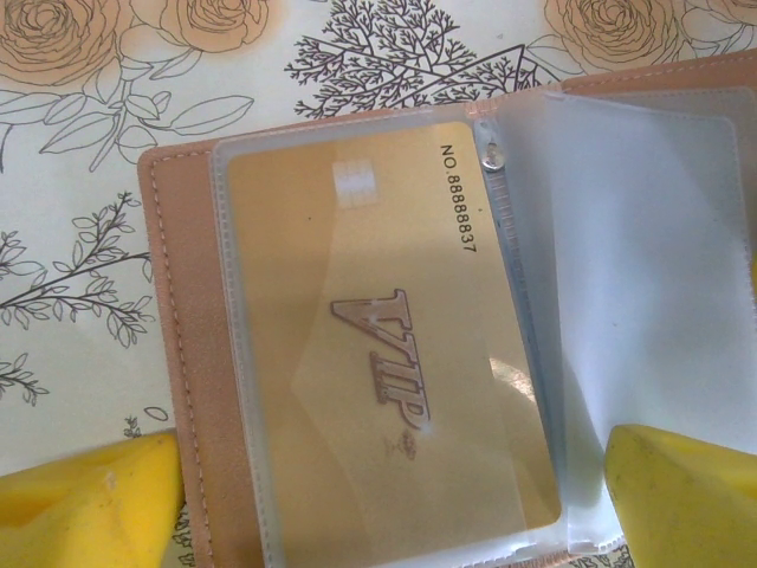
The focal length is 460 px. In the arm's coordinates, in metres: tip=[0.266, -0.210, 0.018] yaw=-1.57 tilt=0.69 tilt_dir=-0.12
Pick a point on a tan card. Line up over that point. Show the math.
Tan card: at (393, 379)
Going straight down, the gripper lands at: (391, 453)
Error right in the picture ≈ 0.000 m
Error up in the picture ≈ 0.015 m
Picture right, in the arm's axes = (cos(yaw), sin(yaw)) = (cos(-1.57), sin(-1.57)) = (0.001, -1.000)
Picture up, in the arm's axes = (-sin(yaw), cos(yaw)) = (1.000, 0.001)
Move = error right × picture right + error up × picture up = 0.000 × (0.001, -1.000) + 0.015 × (1.000, 0.001) = (0.015, 0.000) m
New position = tip + move = (0.266, -0.210) + (0.015, 0.000) = (0.281, -0.210) m
Distance to move = √(0.015² + 0.000²) = 0.015 m
Lined up before moving (within 0.02 m)? 0.015 < 0.02, so yes
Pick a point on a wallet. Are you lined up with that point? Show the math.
Wallet: at (387, 314)
Going straight down, the gripper lands at: (391, 453)
Error right in the picture ≈ -0.001 m
Error up in the picture ≈ 0.028 m
Picture right, in the arm's axes = (cos(yaw), sin(yaw)) = (cos(-1.57), sin(-1.57)) = (0.001, -1.000)
Picture up, in the arm's axes = (-sin(yaw), cos(yaw)) = (1.000, 0.001)
Move = error right × picture right + error up × picture up = -0.001 × (0.001, -1.000) + 0.028 × (1.000, 0.001) = (0.028, 0.001) m
New position = tip + move = (0.266, -0.210) + (0.028, 0.001) = (0.294, -0.209) m
Distance to move = √(0.028² + 0.001²) = 0.028 m
Lined up (within 0.02 m)? 0.028 ≥ 0.02, so no
